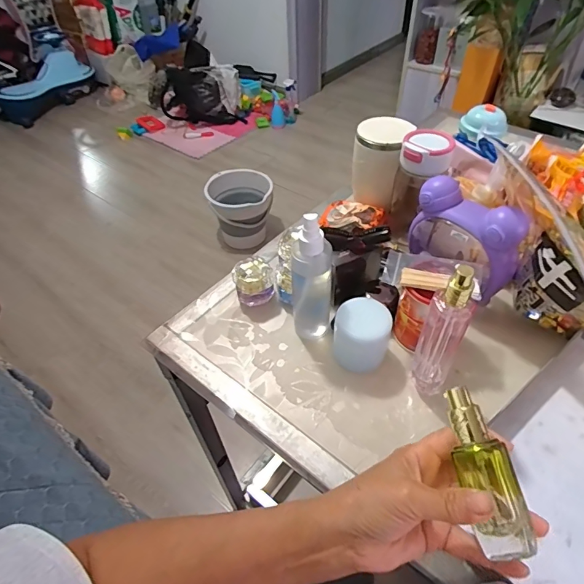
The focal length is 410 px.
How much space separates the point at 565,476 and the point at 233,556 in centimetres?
32.5

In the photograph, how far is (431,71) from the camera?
1.74 metres

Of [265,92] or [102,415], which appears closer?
[102,415]

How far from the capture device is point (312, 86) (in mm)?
2546

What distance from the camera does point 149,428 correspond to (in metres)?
1.07

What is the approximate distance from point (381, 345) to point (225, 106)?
2.16 metres

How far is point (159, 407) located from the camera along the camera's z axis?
3.546 ft

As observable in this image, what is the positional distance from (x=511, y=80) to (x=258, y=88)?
1.42 metres

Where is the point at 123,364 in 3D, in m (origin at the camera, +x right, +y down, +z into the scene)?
(-0.520, 0.223, 1.267)

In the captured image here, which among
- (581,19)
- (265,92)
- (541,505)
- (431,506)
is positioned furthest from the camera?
(265,92)

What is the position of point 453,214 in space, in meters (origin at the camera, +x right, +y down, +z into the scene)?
(0.194, -0.093, 0.492)

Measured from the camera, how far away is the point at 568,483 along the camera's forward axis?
39.3 centimetres

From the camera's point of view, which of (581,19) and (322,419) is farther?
(581,19)

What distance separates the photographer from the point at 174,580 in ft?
0.94

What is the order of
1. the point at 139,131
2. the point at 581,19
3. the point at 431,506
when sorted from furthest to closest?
the point at 139,131 > the point at 581,19 > the point at 431,506

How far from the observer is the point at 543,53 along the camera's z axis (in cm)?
154.3

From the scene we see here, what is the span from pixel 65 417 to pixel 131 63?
201.0cm

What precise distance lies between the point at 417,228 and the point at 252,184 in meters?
1.12

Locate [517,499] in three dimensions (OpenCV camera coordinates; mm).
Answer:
(144, 133, 263)

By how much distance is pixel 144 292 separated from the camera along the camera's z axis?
61.37 inches

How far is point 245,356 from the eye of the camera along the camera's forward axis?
508 mm

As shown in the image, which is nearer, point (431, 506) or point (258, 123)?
point (431, 506)

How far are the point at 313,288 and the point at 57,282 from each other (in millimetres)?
1227
